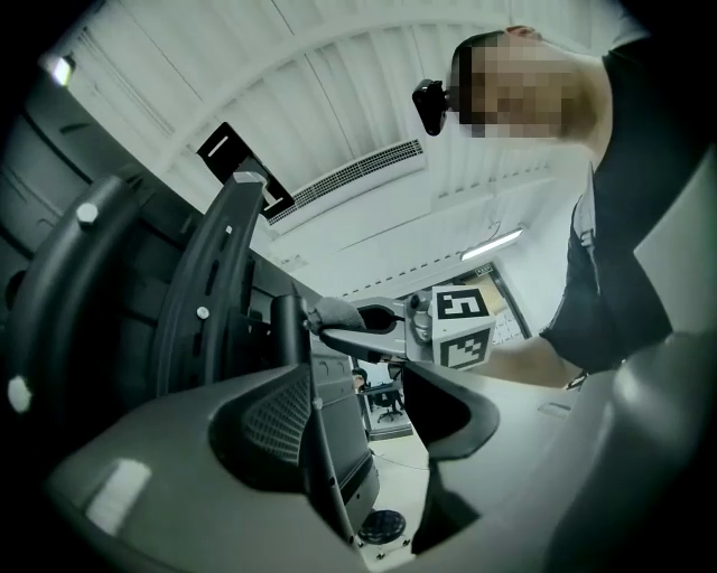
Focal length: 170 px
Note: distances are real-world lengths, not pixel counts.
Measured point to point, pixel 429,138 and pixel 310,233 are 1.4 meters apart.
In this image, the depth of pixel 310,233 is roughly 1.6 meters.
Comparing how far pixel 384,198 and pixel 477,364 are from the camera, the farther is pixel 384,198.
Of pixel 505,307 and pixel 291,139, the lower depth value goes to pixel 291,139.
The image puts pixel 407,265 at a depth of 3.1 meters.
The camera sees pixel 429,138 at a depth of 1.2 meters.
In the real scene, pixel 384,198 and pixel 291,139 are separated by 0.9 meters, point to point.
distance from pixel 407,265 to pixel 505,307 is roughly 2.3 meters
